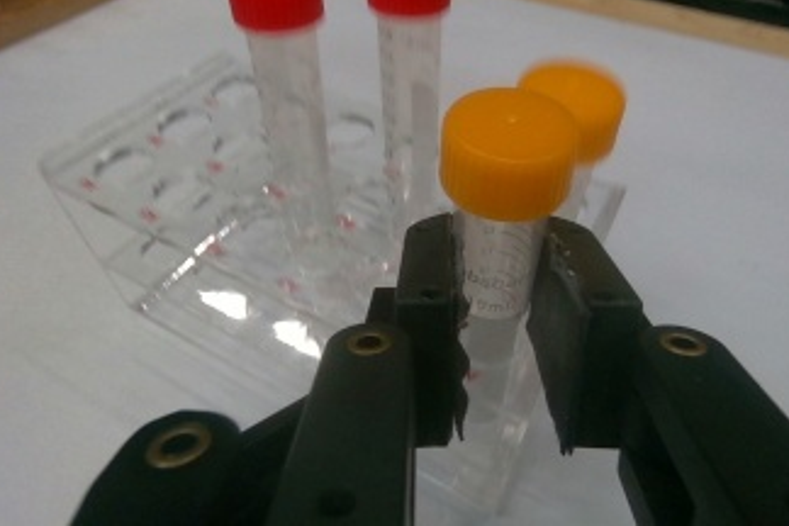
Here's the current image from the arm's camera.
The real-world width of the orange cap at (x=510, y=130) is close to 1.6 cm.
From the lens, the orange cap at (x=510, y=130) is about 6.4 cm away.
